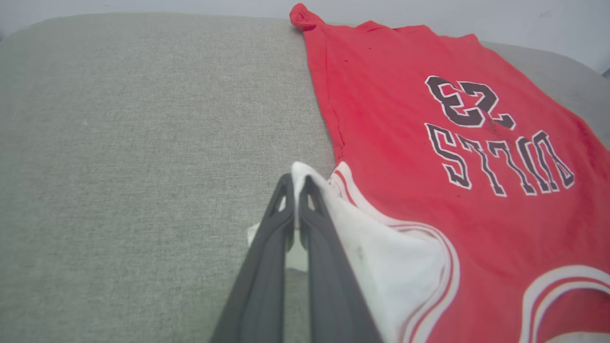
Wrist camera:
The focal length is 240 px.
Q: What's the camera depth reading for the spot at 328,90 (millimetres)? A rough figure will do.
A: 243
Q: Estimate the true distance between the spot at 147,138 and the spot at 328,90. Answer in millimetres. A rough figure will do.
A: 172
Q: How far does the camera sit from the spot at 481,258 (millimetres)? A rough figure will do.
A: 164
